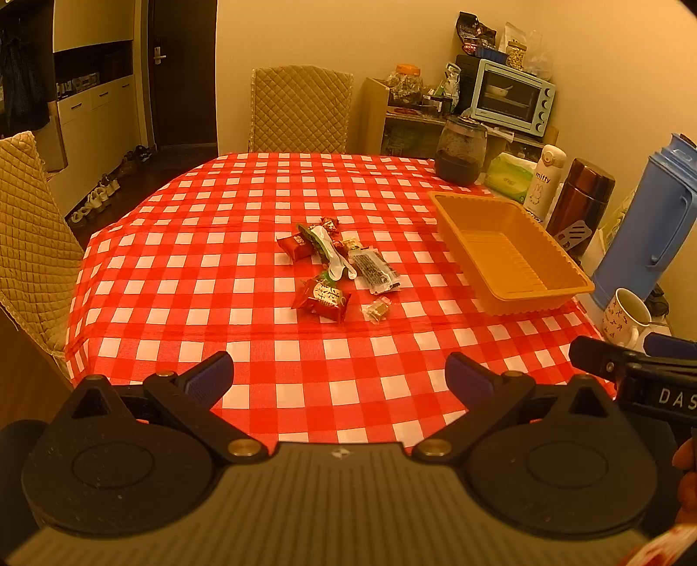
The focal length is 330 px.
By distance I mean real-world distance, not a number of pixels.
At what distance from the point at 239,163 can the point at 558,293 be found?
0.72 m

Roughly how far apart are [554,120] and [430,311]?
1.48 metres

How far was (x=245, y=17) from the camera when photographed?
43.59 inches

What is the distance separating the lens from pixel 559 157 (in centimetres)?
57.1

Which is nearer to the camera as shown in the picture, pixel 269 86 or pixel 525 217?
pixel 525 217

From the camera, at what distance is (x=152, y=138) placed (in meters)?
2.73

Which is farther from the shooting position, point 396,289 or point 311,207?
point 311,207

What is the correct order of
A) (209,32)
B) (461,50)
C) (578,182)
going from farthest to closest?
(209,32), (461,50), (578,182)

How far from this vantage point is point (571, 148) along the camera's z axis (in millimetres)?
1134

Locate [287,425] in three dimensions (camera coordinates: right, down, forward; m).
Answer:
(-0.049, 0.143, 0.282)

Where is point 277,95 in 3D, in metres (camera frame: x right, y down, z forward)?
(-0.254, -0.745, 1.185)

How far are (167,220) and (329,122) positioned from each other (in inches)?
38.89

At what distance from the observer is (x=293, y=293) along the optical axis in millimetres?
420

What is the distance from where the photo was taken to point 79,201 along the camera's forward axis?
1.79 meters

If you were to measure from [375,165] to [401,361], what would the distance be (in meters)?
0.59

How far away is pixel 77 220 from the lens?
1.68 m

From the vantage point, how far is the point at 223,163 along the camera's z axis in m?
0.74
